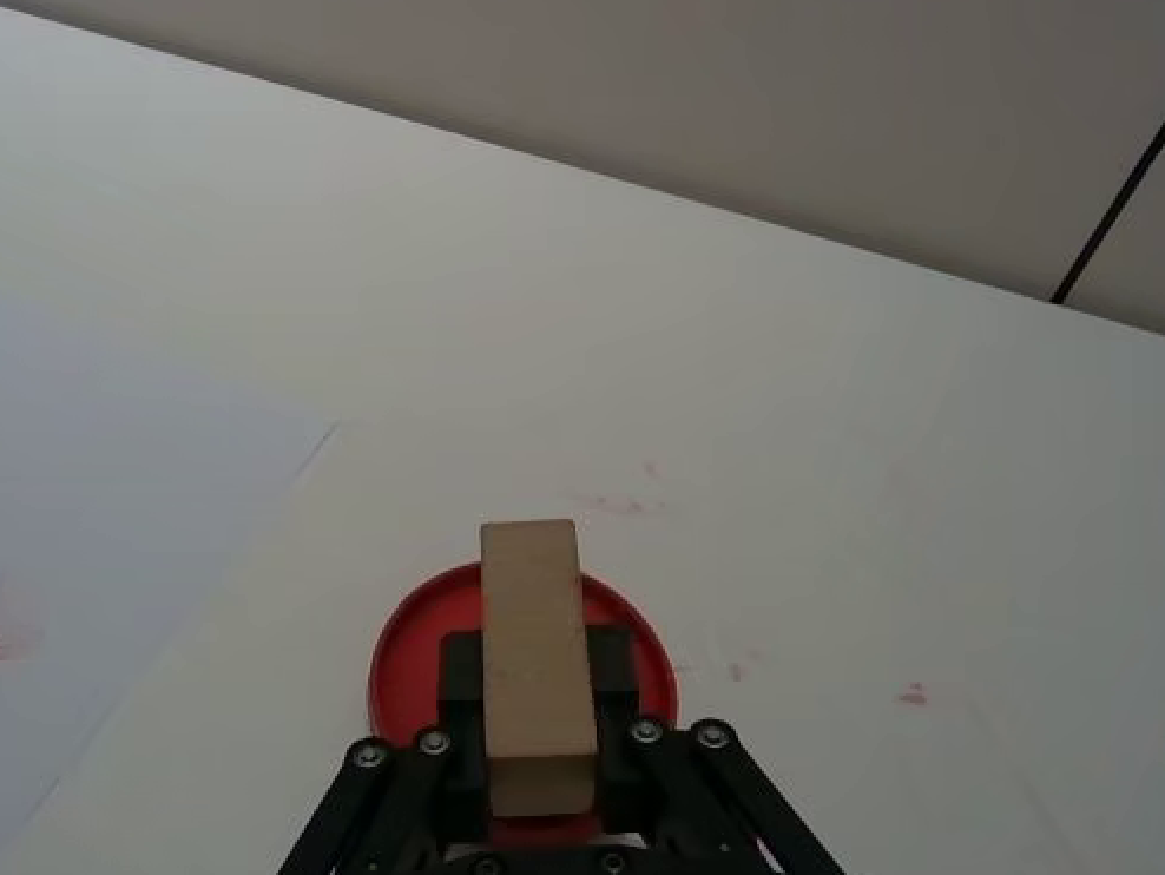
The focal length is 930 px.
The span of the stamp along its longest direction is 51 mm.
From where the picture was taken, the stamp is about 149 mm away.
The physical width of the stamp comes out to 17 mm.
